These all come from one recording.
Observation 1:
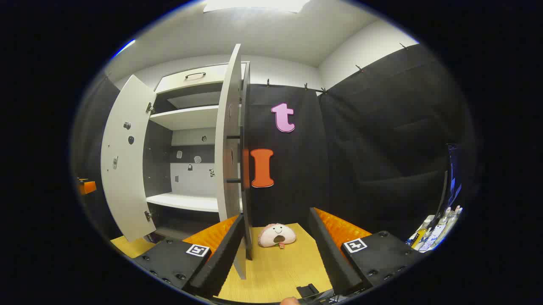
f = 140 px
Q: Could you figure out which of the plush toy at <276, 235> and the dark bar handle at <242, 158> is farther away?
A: the plush toy
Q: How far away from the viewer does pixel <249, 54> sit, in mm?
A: ~1497 millimetres
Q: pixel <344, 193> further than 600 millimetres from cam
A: yes
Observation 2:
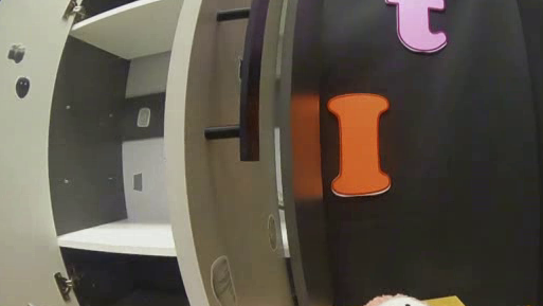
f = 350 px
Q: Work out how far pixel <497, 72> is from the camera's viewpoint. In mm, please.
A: ~799 millimetres
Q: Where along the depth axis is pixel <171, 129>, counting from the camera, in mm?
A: ~201 millimetres
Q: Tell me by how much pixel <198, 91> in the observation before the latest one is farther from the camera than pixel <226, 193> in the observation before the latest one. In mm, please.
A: ~317 millimetres
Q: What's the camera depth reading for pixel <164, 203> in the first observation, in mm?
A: ~400 millimetres
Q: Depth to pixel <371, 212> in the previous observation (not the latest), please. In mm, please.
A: ~619 millimetres
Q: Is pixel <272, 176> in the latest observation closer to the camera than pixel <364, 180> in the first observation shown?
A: yes
